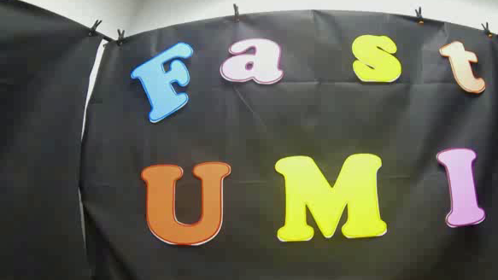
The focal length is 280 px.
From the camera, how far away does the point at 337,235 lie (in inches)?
28.10

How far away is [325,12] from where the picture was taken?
97.6 centimetres

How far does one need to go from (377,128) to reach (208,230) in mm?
641

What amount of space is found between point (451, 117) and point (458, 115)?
0.113ft

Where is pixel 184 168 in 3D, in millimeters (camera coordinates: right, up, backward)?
(-204, -94, -846)

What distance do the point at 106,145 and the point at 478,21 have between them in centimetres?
179.9

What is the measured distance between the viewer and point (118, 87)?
0.992 metres

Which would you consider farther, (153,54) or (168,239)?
(153,54)

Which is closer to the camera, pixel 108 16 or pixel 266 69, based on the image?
pixel 266 69

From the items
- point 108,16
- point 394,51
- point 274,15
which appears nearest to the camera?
point 394,51

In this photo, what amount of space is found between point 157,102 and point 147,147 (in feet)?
0.610

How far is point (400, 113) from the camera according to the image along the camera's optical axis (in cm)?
80.9

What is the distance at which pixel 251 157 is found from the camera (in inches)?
32.64

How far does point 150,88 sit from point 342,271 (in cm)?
96.0

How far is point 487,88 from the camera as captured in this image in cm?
73.2

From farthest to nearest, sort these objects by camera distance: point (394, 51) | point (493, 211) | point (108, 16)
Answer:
point (108, 16) → point (394, 51) → point (493, 211)

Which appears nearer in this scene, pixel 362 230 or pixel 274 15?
pixel 362 230

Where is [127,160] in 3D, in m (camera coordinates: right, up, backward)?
(-0.421, -0.061, -0.879)

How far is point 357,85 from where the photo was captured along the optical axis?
2.815 feet

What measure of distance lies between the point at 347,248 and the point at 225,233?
36.9cm

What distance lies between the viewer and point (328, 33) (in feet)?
3.078

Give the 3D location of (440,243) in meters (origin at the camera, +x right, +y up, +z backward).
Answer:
(0.585, -0.338, -0.627)

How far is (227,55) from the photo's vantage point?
960 mm
